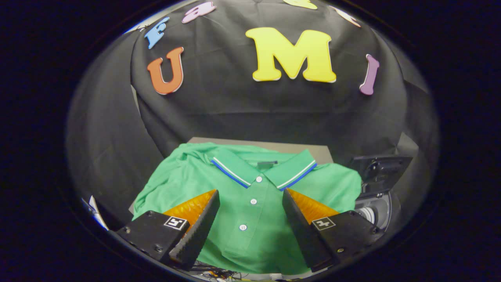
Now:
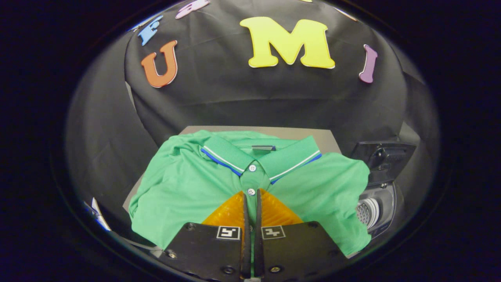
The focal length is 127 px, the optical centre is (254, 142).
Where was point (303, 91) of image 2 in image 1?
[304, 104]
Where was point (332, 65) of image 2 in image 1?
[334, 79]
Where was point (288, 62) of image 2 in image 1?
[290, 76]
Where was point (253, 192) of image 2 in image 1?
[255, 201]
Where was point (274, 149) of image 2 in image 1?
[276, 162]
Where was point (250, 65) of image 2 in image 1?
[254, 78]
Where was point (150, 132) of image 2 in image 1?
[153, 137]
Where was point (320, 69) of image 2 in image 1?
[322, 83]
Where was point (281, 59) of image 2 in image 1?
[284, 73]
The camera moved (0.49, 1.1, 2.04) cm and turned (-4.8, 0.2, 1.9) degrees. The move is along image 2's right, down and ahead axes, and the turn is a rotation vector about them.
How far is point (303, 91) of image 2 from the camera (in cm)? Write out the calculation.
Same point in image 1: (304, 104)
Lens distortion: too large to triangulate
Depth: about 48.2 cm
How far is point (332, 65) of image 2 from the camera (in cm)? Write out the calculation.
Same point in image 1: (334, 79)
Lens distortion: too large to triangulate
Depth: about 35.9 cm
